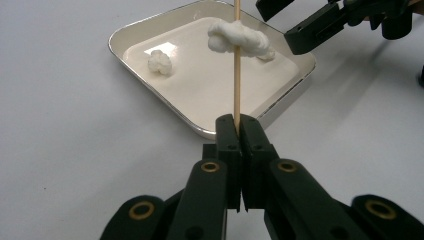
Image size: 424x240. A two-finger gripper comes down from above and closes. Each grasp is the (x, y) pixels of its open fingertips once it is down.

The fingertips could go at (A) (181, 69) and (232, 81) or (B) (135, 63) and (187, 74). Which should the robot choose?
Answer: B

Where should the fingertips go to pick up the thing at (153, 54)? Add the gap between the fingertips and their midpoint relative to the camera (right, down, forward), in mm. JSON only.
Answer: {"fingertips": [[136, 68], [183, 67]], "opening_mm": 41, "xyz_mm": [-45, -46, 191]}

